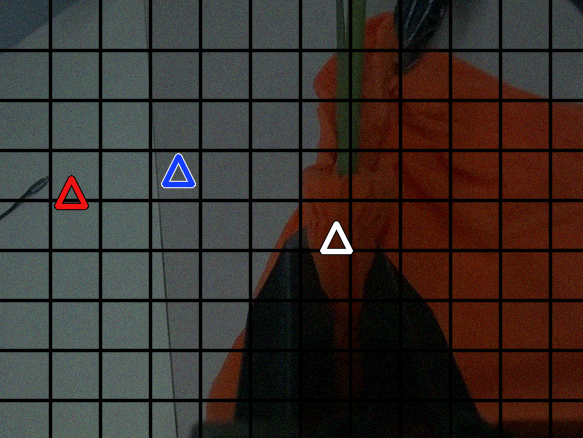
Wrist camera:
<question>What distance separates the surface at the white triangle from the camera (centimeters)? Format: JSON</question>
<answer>{"value_cm": 6.5}</answer>
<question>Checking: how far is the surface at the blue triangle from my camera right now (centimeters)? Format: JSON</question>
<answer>{"value_cm": 35.3}</answer>
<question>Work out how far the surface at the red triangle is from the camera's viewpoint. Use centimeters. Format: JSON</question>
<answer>{"value_cm": 41.3}</answer>
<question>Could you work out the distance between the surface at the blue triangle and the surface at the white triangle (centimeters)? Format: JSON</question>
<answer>{"value_cm": 31.6}</answer>
